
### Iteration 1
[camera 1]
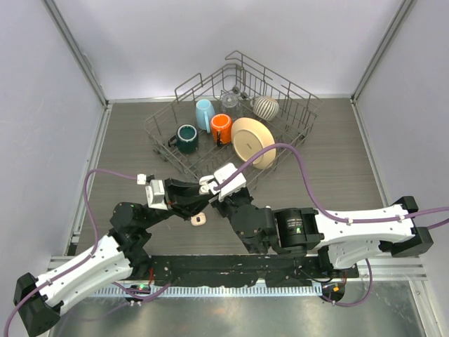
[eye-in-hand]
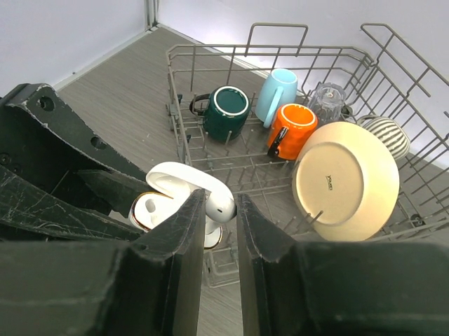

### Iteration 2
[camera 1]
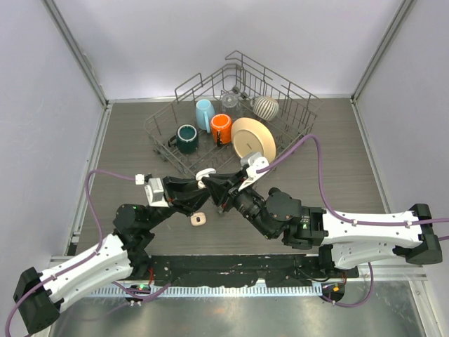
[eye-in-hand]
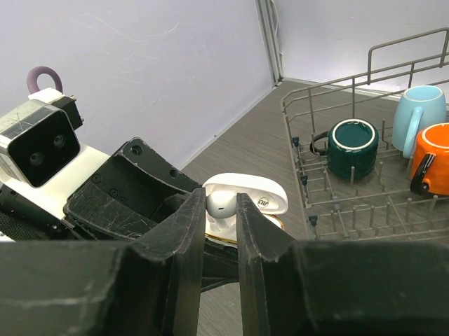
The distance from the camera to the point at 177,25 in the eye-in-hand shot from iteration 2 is 66.2 centimeters.
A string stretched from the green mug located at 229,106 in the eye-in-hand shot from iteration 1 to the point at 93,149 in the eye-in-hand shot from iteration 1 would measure 39.3 centimeters.
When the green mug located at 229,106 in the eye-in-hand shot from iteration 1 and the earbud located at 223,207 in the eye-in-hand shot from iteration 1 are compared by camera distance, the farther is the green mug.
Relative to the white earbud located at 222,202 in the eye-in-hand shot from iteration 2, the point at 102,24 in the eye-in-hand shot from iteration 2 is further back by 40.5 centimeters.
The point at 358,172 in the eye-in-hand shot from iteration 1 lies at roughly 39.4 centimeters from the camera.
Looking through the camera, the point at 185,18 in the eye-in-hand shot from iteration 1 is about 84.1 centimeters away.
